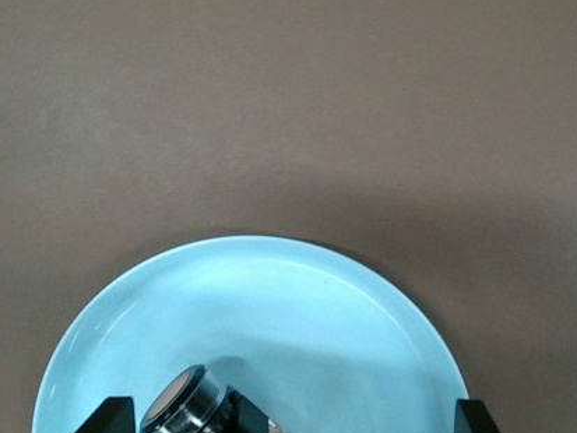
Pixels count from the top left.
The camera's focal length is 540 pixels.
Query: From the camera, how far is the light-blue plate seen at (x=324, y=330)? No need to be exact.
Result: 9 in.
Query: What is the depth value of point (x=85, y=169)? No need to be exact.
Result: 10 in.
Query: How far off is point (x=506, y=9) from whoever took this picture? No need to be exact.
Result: 9 in.
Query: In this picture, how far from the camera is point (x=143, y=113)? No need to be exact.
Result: 10 in.
